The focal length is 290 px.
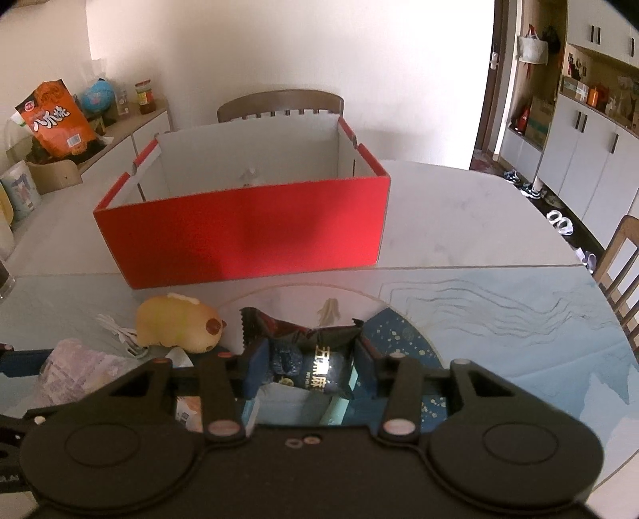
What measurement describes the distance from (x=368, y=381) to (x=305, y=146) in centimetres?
38.6

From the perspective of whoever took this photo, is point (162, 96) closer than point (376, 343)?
No

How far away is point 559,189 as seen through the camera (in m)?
1.677

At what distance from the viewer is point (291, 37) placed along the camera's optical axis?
0.814 meters

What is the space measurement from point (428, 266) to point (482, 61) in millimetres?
1118

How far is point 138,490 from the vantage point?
3.4 cm

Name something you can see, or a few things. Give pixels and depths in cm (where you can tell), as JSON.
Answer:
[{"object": "yellow plush toy", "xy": [176, 327], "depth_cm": 21.4}, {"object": "orange snack bag", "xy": [54, 119]}, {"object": "black snack packet", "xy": [320, 359], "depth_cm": 13.8}]

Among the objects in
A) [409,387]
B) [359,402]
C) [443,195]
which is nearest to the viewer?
[409,387]

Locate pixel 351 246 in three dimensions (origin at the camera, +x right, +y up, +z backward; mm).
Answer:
(38, 27, -295)

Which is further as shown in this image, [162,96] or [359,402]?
[162,96]

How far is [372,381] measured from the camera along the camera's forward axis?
100mm

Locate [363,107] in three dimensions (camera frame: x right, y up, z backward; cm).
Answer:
(19.7, 64.2, -101.5)

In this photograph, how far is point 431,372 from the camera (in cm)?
8.5

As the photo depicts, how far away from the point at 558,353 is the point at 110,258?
1.824 ft

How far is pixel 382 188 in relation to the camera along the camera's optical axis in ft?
0.818

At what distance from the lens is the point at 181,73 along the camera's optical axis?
0.876 m

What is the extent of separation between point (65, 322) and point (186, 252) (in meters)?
0.189

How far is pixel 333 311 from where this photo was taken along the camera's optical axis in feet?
0.912
